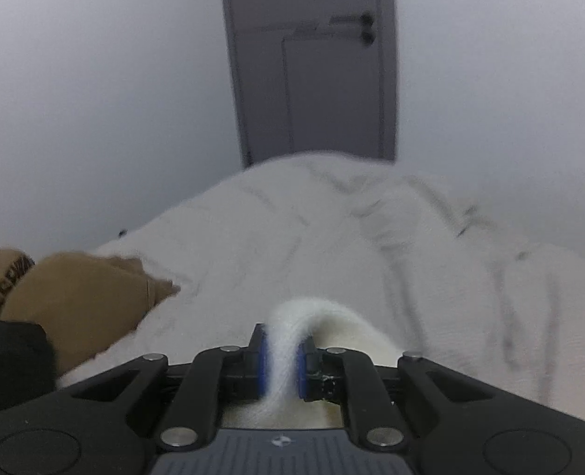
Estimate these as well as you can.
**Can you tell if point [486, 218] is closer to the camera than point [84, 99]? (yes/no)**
yes

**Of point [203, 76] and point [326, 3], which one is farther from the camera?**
point [203, 76]

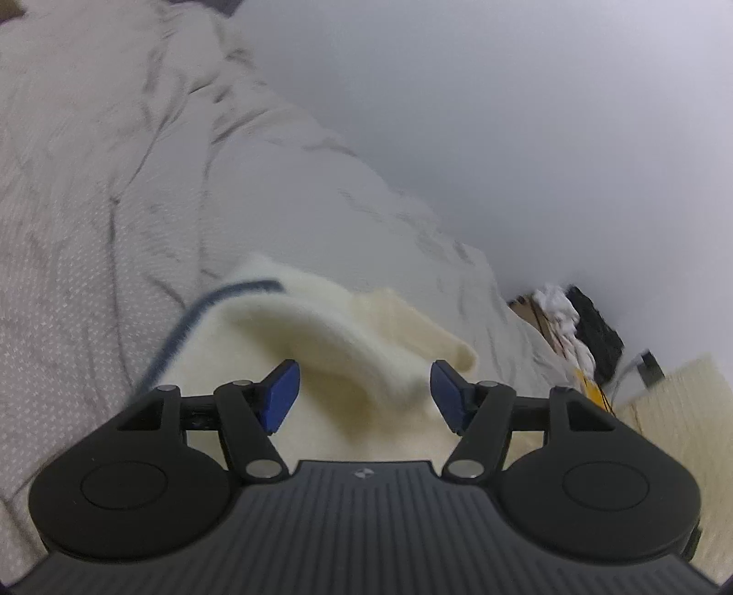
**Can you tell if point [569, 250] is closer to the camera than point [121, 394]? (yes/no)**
no

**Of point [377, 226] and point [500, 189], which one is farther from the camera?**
point [500, 189]

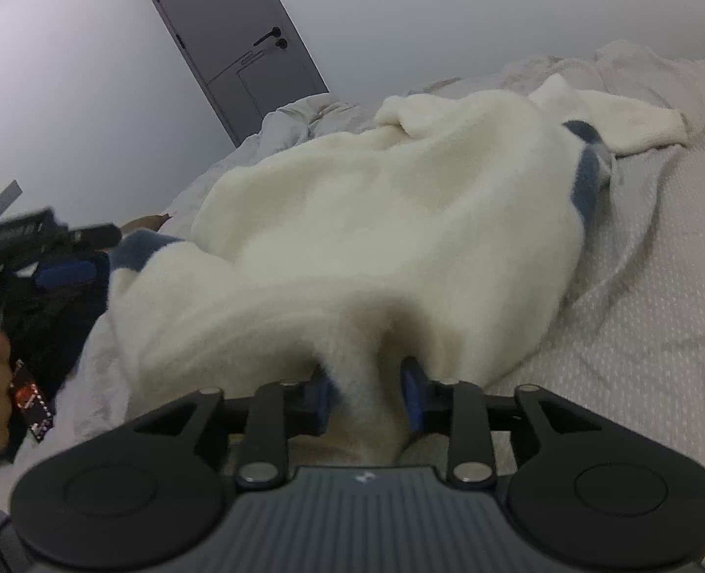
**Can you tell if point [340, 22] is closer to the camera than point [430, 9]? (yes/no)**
no

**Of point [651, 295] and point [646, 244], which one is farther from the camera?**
point [646, 244]

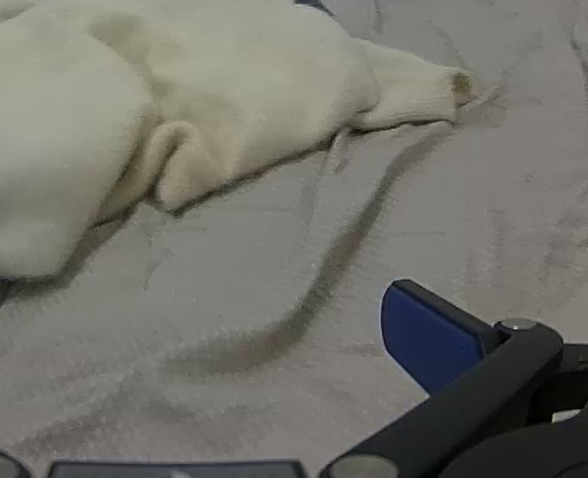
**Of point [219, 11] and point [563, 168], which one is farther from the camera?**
point [219, 11]

